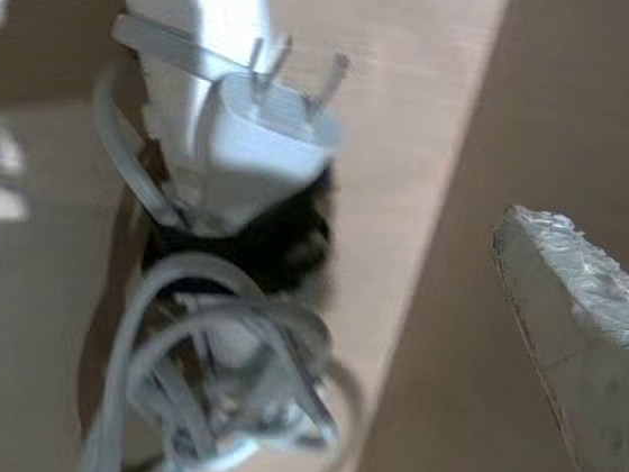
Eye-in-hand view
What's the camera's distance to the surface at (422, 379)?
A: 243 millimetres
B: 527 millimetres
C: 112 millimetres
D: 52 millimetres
A
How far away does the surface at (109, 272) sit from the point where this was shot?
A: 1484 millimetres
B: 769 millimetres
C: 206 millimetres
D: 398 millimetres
C
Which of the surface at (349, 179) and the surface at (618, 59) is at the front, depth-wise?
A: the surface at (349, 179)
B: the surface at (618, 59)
B
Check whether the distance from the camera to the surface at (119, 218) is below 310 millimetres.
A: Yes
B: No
A
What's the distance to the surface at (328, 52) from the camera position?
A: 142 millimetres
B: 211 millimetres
B
